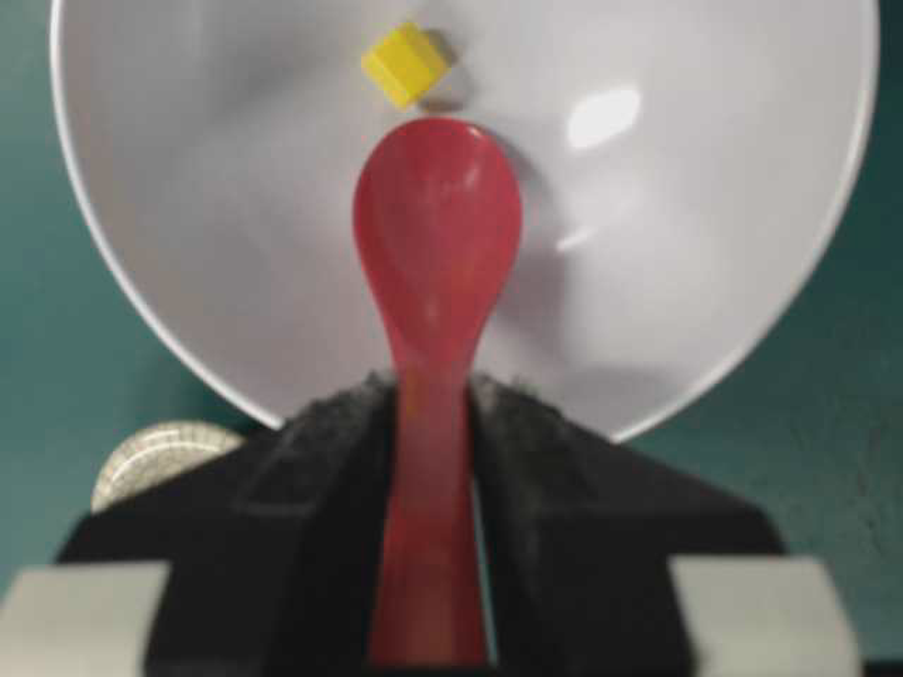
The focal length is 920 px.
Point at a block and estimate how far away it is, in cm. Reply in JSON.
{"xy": [405, 64], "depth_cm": 20.5}
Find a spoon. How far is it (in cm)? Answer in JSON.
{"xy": [438, 196], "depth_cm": 19.0}
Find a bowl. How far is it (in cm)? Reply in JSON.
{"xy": [682, 137], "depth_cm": 20.0}
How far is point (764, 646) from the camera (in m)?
0.07
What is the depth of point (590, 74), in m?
0.21
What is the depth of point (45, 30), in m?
0.23
